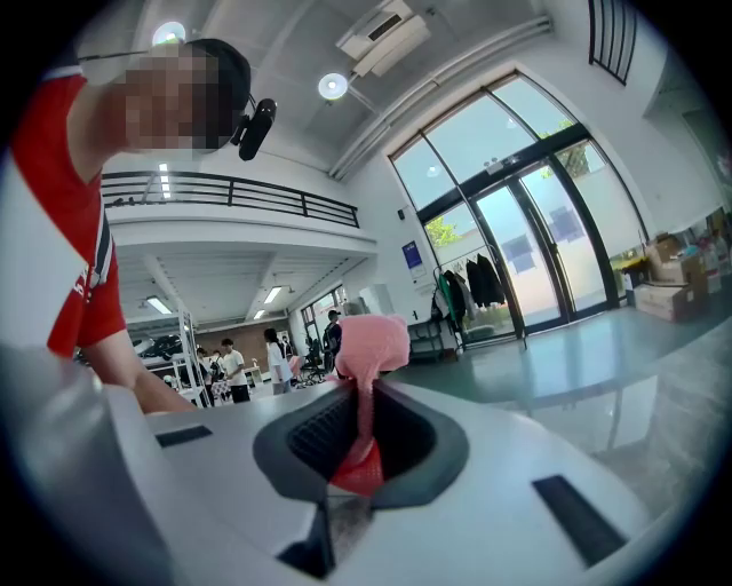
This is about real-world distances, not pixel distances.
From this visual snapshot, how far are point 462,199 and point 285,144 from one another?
383.8cm

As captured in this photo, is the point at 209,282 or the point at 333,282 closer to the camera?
the point at 209,282

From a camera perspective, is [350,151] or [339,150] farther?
[339,150]

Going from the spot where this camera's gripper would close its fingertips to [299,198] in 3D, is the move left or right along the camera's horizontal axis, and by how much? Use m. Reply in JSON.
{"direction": "left", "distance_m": 1.282}

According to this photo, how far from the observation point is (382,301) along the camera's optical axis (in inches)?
126.15

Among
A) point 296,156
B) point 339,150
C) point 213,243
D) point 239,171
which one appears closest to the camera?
point 213,243

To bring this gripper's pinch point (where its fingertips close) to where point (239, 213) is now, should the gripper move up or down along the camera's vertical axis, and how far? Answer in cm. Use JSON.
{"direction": "up", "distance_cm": 109.7}

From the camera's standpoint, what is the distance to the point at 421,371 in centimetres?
238.3

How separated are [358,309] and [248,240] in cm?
228.1

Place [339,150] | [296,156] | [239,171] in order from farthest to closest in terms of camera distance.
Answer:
[339,150] > [296,156] > [239,171]

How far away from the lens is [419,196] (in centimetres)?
296.2

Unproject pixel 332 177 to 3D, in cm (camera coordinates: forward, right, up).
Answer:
(368.6, -91.2, 283.8)

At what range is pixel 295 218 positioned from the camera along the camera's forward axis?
7.806ft

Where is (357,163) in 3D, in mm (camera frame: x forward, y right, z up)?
(3532, -293, 3139)

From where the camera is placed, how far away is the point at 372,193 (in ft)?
11.083

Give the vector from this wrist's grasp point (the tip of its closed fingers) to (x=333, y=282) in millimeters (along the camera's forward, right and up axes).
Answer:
(4399, -957, 374)

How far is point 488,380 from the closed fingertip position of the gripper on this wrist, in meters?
2.013

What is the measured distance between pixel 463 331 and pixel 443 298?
2.694 feet

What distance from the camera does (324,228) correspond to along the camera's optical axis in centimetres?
269.3

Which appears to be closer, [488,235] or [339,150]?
[488,235]

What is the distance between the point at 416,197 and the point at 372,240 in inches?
48.37

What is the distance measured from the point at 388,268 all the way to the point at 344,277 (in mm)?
1360

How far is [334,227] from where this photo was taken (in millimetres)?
2856

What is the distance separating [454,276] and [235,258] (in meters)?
3.444

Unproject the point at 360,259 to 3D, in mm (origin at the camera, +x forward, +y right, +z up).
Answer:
(3785, -196, 781)

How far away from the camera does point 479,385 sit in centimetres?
145.0

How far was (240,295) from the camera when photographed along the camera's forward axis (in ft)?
12.166
